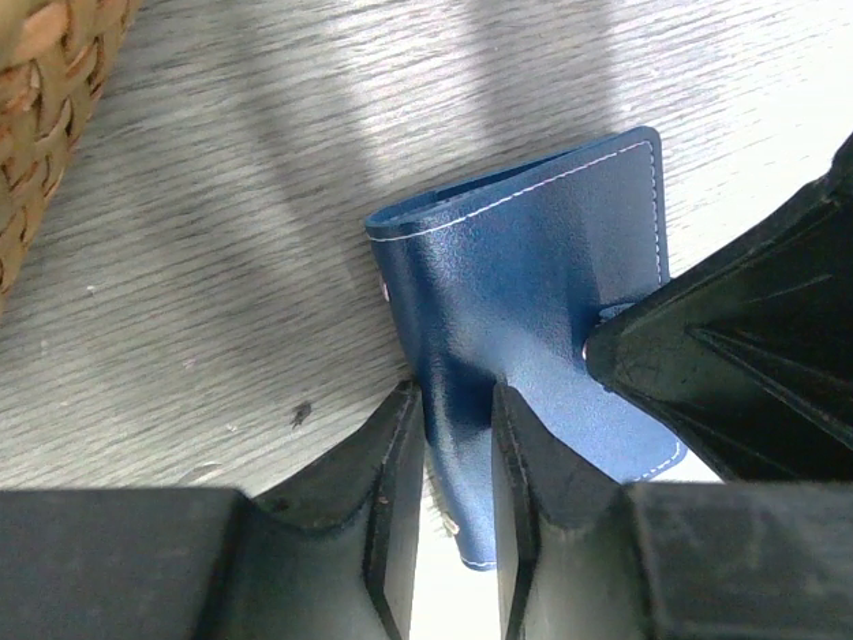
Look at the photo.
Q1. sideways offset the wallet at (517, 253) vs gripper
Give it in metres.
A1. right by 0.016

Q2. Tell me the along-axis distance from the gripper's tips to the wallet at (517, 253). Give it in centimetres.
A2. 1.8

